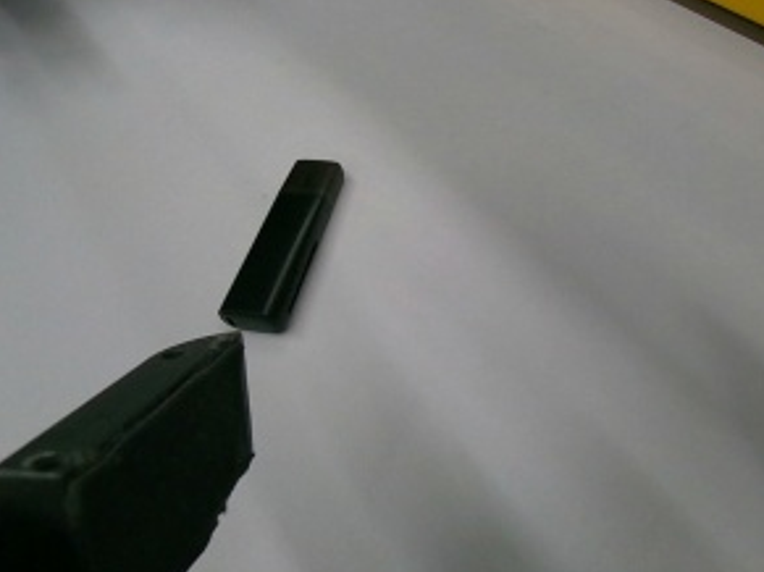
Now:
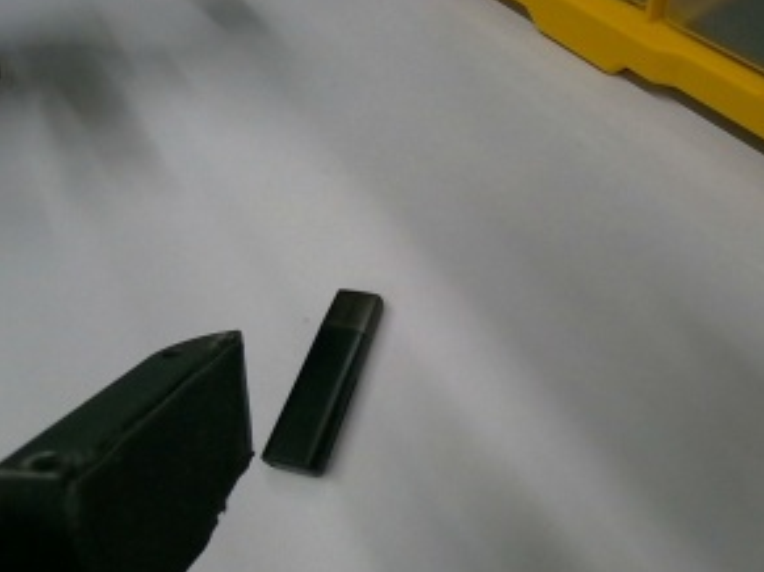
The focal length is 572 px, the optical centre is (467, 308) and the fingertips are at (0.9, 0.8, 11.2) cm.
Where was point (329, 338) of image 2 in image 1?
[286, 204]
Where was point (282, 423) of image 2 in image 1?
[239, 279]
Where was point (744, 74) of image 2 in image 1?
out of view
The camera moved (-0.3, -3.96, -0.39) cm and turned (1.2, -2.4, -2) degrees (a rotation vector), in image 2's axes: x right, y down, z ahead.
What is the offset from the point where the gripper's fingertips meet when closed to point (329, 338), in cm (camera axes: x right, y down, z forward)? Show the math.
Same point in image 1: (286, 204)
Lens distortion: small
Without the rotation = (286, 204) rotated by (-1.2, 2.4, 2) degrees = (316, 212)
Shift in y = 212 − 338 = -126 px
Pixels from centre = 212 − 308 = -96 px
Depth = (focal length × move down − pixels from centre × move ahead) ÷ shift = (572 × (-3.96) − (-96) × (-0.39)) ÷ (-126) = (-2265.12 − 37.44) ÷ (-126) = -2302.56 ÷ (-126) = 18.3 cm
Right of the camera = (x − centre x) × depth ÷ focal length = (329 − 467) × 18.3 ÷ 572 = -4.4 cm
Down from the camera = (y − centre y) × depth ÷ focal length = (338 − 308) × 18.3 ÷ 572 = 1.0 cm
From the fingertips = (right, down, depth) − fingertips = (-4.4, 1.0, 18.3) − (0.9, 0.8, 11.2) = (-5.3, 0.2, 7.1) cm
Between the fingers? no
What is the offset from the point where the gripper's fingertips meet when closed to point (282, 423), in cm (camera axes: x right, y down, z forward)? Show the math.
Same point in image 1: (239, 279)
Lens distortion: small
Without the rotation = (239, 279) rotated by (-1.2, 2.4, 2) degrees = (267, 284)
Shift in y = 284 − 423 = -139 px
Pixels from centre = 284 − 308 = -24 px
Depth = (focal length × move down − pixels from centre × move ahead) ÷ shift = (572 × (-3.96) − (-24) × (-0.39)) ÷ (-139) = (-2265.12 − 9.36) ÷ (-139) = -2274.48 ÷ (-139) = 16.4 cm
Right of the camera = (x − centre x) × depth ÷ focal length = (282 − 467) × 16.4 ÷ 572 = -5.3 cm
Down from the camera = (y − centre y) × depth ÷ focal length = (423 − 308) × 16.4 ÷ 572 = 3.3 cm
From the fingertips = (right, down, depth) − fingertips = (-5.3, 3.3, 16.4) − (0.9, 0.8, 11.2) = (-6.2, 2.5, 5.2) cm
Between the fingers? no
